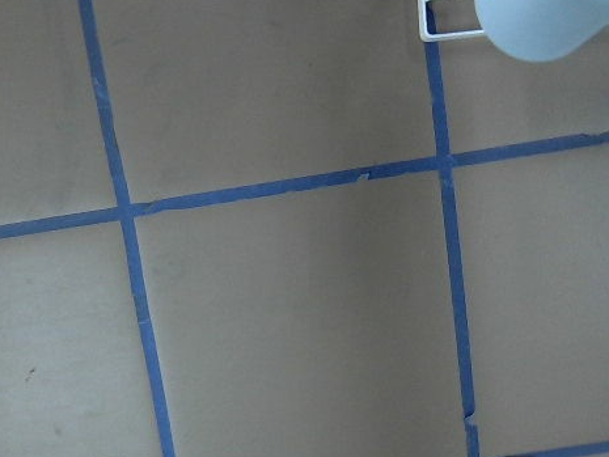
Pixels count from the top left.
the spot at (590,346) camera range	47.8 centimetres
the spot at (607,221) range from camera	46.7 centimetres
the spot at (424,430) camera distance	47.9 centimetres
